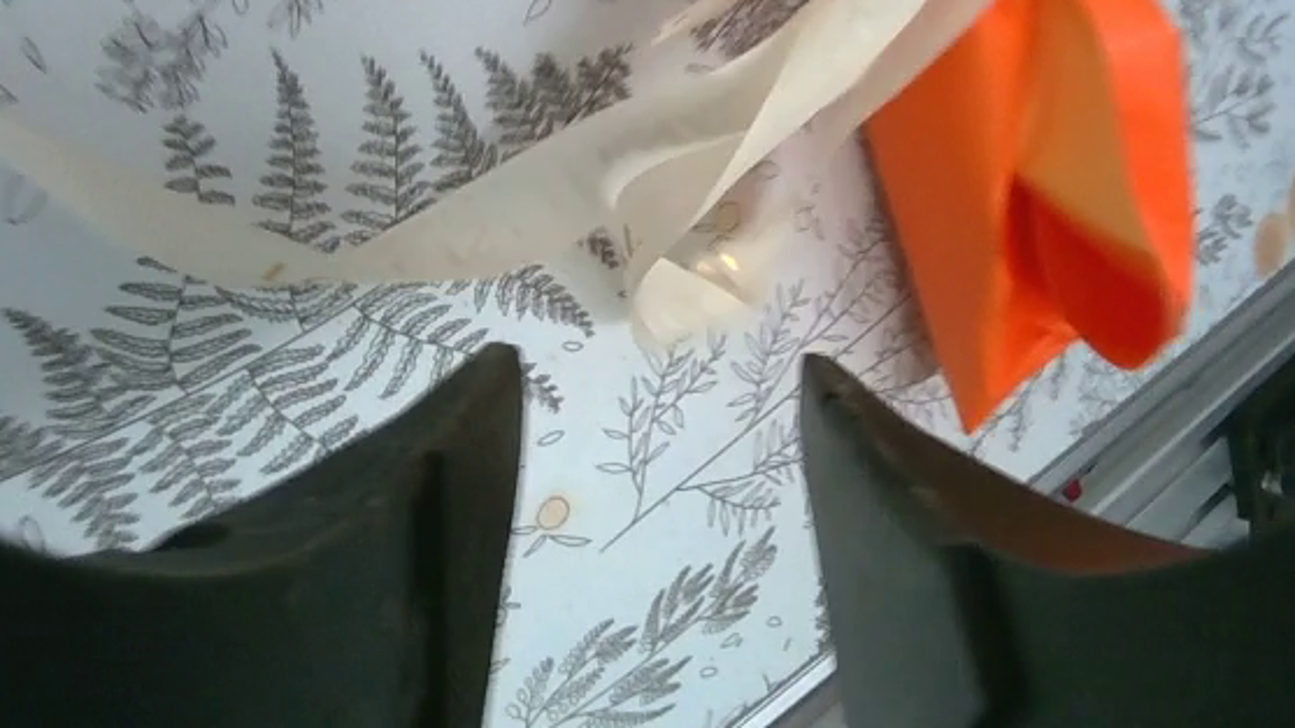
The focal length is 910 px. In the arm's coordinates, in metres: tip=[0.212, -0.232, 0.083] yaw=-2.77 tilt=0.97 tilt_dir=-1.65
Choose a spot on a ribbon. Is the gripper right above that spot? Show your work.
Ribbon: at (847, 43)
Spot straight below the gripper: (489, 325)
Gap right in the picture ~ 0.059 m
Gap up in the picture ~ 0.062 m
Picture right, in the arm's axes = (cos(yaw), sin(yaw)) = (cos(-2.77), sin(-2.77)) = (-0.932, -0.363)
Picture up, in the arm's axes = (-sin(yaw), cos(yaw)) = (0.363, -0.932)
Move = gap right * picture right + gap up * picture up = 0.059 * (-0.932, -0.363) + 0.062 * (0.363, -0.932) = (-0.032, -0.079) m
Target = tip + move = (0.212, -0.232) + (-0.032, -0.079) = (0.180, -0.311) m
Length of the move = sqrt((-0.032)**2 + (-0.079)**2) = 0.085 m
Lined up (within 0.02 m)? 0.085 >= 0.02, so no
